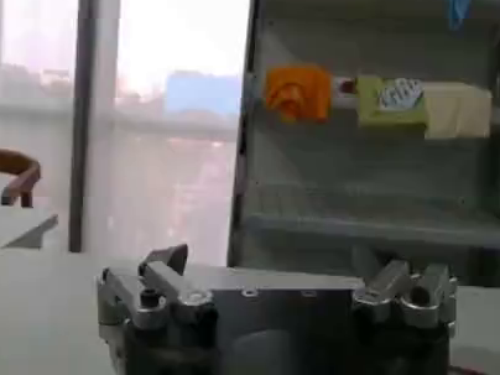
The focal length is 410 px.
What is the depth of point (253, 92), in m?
1.10
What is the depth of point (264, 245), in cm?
155.1
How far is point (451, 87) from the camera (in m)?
1.16
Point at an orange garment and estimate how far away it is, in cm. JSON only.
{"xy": [297, 90], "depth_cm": 112.0}
